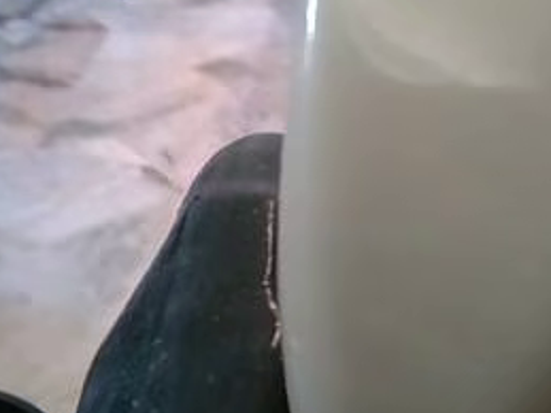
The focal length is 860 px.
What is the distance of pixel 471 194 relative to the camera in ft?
0.238

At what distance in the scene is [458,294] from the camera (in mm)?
78

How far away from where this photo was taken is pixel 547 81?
6.6cm

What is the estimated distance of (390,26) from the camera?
0.069 m

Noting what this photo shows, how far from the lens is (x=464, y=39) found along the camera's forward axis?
0.067 meters

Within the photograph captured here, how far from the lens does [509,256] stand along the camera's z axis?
7.4 centimetres

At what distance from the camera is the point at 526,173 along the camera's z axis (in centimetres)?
7.0
